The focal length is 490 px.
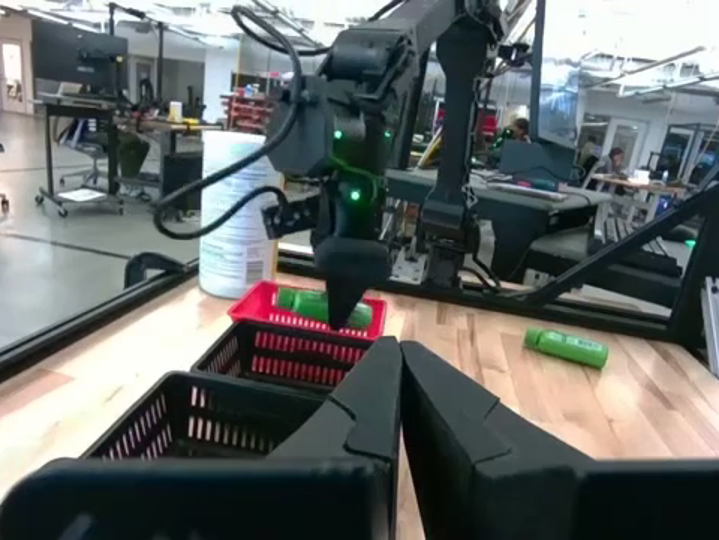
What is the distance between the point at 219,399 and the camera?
1.174 ft

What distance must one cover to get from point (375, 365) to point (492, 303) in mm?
699

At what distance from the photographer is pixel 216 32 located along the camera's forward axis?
403.5cm

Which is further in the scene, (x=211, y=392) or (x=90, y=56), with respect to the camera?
(x=90, y=56)

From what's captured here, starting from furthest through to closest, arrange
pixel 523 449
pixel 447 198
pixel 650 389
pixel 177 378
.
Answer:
1. pixel 447 198
2. pixel 650 389
3. pixel 177 378
4. pixel 523 449

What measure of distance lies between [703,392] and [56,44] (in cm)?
377.9

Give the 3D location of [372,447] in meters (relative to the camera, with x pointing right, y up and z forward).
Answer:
(0.002, -0.022, 0.060)

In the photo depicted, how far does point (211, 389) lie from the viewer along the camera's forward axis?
1.169ft

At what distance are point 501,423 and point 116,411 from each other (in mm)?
413

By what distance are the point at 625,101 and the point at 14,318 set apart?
405.9 cm

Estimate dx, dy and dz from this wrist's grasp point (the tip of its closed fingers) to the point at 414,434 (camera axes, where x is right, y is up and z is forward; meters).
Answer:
(0.001, -0.009, -0.022)

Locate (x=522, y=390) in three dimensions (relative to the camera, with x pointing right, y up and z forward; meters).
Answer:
(0.179, -0.133, 0.533)

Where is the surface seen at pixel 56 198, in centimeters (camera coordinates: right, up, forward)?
(-219.2, 51.4, 346.1)

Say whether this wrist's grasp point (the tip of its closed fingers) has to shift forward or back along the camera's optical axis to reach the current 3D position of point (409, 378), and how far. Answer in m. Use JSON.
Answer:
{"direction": "back", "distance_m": 0.021}

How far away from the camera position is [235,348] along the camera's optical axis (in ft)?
1.485

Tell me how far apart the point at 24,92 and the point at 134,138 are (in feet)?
3.810

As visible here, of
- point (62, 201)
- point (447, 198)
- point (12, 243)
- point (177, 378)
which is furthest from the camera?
point (62, 201)

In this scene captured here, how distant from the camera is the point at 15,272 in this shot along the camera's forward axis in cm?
248.3

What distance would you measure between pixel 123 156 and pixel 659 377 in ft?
13.224

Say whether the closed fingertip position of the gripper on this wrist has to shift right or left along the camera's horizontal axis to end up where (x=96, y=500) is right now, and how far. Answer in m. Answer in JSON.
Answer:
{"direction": "left", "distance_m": 0.028}

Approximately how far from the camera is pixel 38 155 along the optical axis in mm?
4112

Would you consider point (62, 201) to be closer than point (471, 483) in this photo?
No

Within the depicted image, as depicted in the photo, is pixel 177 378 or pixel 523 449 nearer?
pixel 523 449

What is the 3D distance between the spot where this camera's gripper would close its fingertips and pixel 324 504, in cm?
7.5

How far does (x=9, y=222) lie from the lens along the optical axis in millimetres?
3147

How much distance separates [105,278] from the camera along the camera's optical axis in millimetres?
2560

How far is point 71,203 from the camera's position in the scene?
136.96 inches
